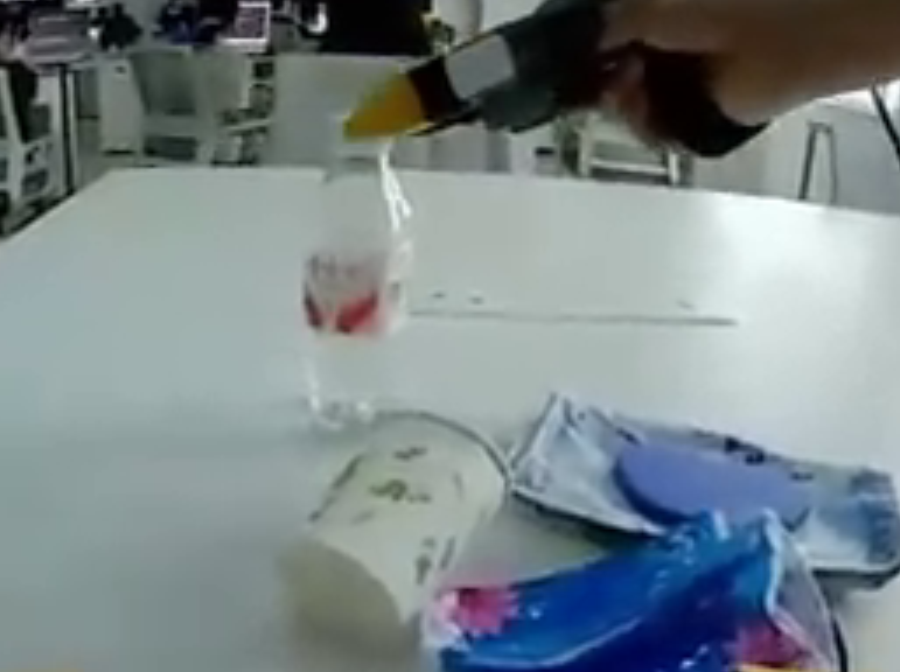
I'd like the real length of the paper cup, please. (in mm)
99 millimeters

Is the blue tissue pack seen at (576, 456) farther from the camera than the paper cup, or is it the other way around?
the blue tissue pack

For a two-finger grasp, how wide is the paper cup (mm)?
54 millimeters

